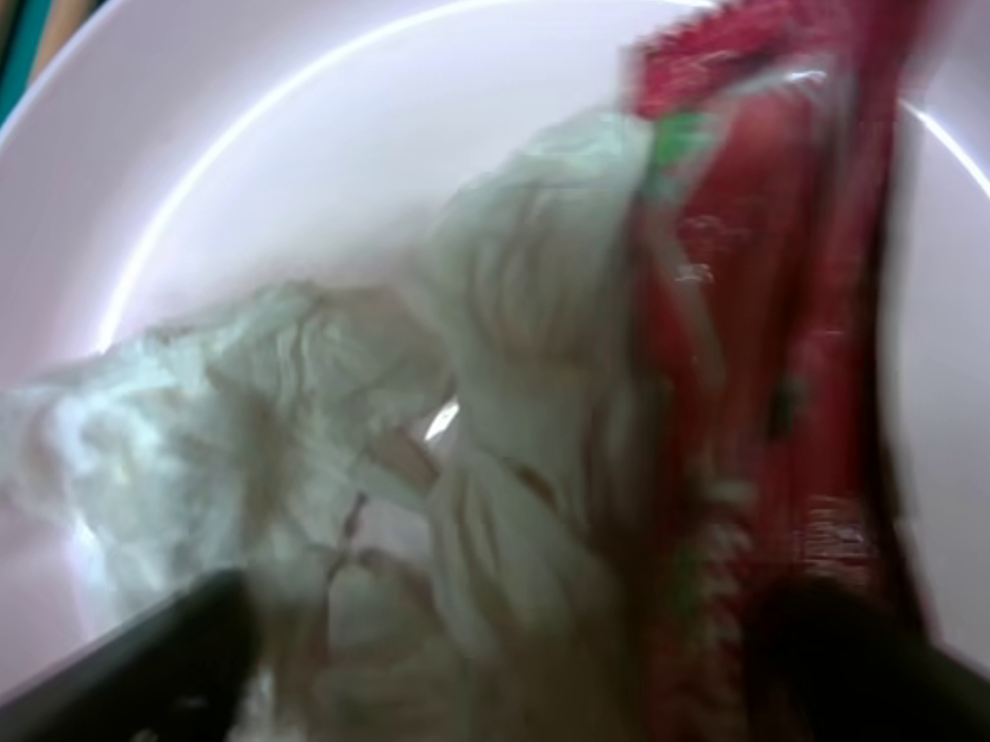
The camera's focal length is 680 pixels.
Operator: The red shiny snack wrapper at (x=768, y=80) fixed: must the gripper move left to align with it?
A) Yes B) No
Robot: B)
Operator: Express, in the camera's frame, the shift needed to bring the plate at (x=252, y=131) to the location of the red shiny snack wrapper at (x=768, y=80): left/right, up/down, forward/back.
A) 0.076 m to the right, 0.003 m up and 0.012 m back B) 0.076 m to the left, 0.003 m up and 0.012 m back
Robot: A)
